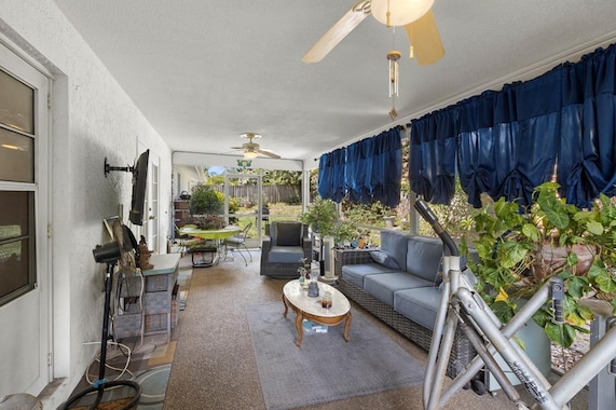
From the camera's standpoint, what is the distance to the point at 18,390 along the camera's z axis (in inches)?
61.9

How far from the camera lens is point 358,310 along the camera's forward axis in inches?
136

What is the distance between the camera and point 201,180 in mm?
7289

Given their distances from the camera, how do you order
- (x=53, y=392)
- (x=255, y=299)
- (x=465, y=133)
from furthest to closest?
(x=255, y=299) > (x=465, y=133) > (x=53, y=392)

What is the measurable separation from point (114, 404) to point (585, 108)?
12.0ft

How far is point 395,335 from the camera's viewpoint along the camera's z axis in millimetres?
2827

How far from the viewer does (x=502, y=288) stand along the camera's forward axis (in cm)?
125

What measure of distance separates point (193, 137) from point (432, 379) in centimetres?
501

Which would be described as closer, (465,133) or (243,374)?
(243,374)

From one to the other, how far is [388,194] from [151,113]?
11.1ft

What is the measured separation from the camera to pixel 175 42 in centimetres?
201

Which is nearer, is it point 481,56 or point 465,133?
point 481,56

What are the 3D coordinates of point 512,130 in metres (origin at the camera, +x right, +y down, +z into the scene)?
(1.73, -0.63, 2.43)

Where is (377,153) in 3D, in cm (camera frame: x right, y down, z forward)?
(104, -77, 433)

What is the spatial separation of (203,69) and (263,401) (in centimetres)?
256

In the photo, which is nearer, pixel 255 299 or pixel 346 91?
pixel 346 91

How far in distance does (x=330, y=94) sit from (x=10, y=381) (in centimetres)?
313

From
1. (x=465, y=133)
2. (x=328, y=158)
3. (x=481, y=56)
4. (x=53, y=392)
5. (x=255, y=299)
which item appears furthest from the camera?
(x=328, y=158)

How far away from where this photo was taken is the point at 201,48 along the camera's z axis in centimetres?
207

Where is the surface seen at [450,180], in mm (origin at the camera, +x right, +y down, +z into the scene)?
(1525, -262, 3100)

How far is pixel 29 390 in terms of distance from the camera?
5.49 ft

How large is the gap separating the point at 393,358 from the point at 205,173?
6181 millimetres

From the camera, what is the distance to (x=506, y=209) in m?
1.21
